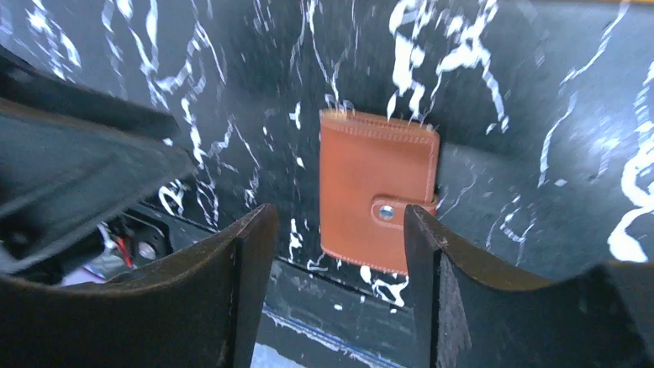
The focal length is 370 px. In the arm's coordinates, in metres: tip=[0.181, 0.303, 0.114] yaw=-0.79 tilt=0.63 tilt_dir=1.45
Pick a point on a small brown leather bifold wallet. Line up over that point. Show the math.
Small brown leather bifold wallet: pixel (377, 152)
Going straight down, the gripper lands at: (394, 155)
Offset right in the picture ≈ -0.011 m
Offset up in the picture ≈ 0.001 m
Picture right, in the arm's axes = (cos(yaw), sin(yaw)) = (cos(-0.79), sin(-0.79)) = (0.704, -0.710)
Picture up, in the arm's axes = (-sin(yaw), cos(yaw)) = (0.710, 0.704)
Move = offset right × picture right + offset up × picture up = -0.011 × (0.704, -0.710) + 0.001 × (0.710, 0.704) = (-0.007, 0.009) m
Goal = tip + move = (0.181, 0.303) + (-0.007, 0.009) = (0.174, 0.312) m
Distance to move = √((-0.007)² + 0.009²) = 0.011 m
Already lined up (within 0.02 m)? 0.011 < 0.02, so yes
